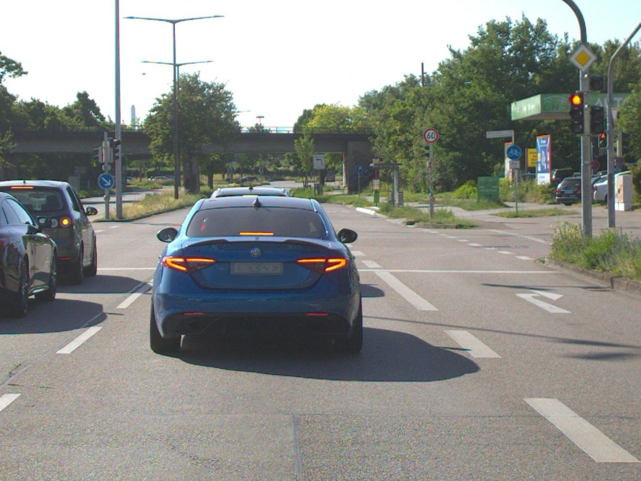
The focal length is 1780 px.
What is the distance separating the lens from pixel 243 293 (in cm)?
1525

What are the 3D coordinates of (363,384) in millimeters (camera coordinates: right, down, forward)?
(336, 1105, 13804)

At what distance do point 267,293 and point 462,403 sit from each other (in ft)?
9.95

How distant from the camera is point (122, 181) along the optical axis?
71.0 meters

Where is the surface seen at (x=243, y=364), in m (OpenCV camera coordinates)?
(-0.66, 1.05, 15.29)

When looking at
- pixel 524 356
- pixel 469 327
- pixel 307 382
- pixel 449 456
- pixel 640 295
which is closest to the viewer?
pixel 449 456

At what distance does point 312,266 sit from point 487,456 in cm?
534

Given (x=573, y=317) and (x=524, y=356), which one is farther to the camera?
(x=573, y=317)

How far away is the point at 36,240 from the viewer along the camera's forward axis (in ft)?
62.8

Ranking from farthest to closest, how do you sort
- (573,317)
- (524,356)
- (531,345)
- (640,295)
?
1. (640,295)
2. (573,317)
3. (531,345)
4. (524,356)

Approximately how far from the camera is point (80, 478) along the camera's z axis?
30.7 ft

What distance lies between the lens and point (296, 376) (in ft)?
47.2

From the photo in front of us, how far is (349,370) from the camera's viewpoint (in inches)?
582

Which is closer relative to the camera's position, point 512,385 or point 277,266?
point 512,385

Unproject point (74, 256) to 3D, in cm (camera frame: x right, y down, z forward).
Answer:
(-359, 23, 2602)

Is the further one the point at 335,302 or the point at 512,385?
the point at 335,302

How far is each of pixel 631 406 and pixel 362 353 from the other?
3.84 m

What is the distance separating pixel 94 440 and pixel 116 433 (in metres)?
0.22

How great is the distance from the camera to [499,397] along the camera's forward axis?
42.9ft

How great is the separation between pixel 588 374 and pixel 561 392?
128cm

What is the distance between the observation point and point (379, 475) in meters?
9.47

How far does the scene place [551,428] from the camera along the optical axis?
11.4 m

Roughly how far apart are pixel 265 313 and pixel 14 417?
12.8 ft
